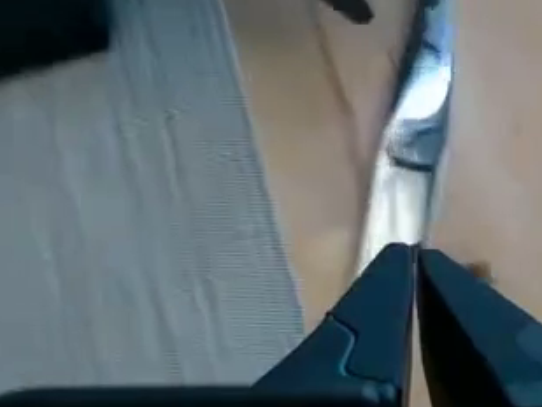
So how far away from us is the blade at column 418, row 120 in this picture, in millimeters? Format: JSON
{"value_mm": 174}

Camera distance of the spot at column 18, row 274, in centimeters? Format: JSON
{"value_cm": 19.7}

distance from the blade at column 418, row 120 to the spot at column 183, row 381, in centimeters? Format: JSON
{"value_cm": 10.7}

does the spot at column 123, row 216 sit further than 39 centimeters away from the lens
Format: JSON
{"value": false}

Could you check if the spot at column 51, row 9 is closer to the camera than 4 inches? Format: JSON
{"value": false}

